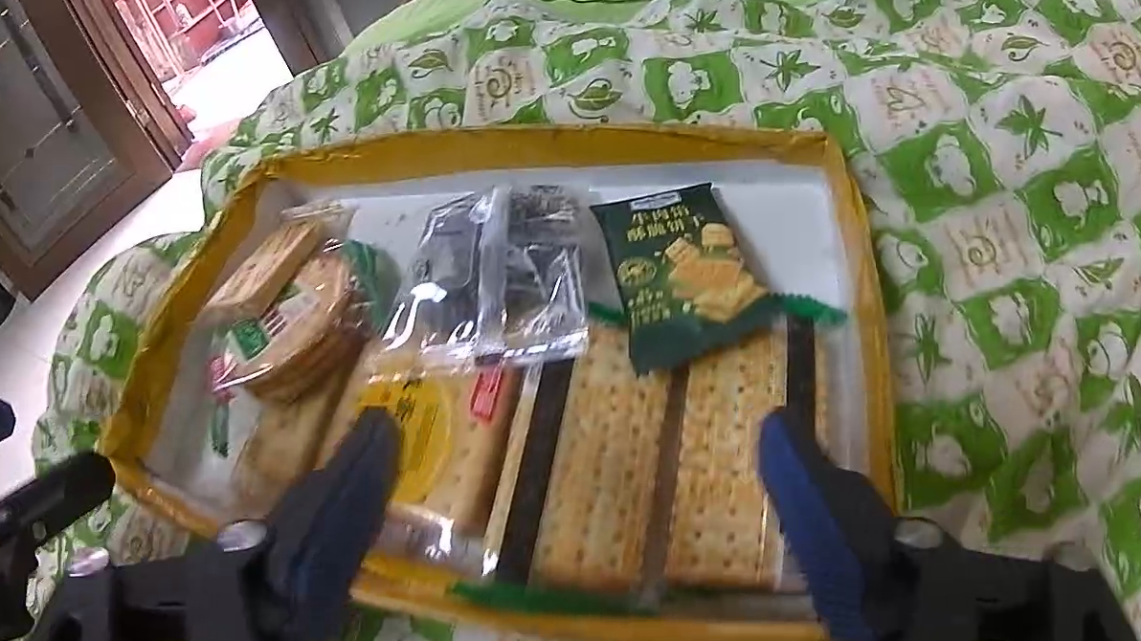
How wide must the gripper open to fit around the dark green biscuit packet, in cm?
4.5 centimeters
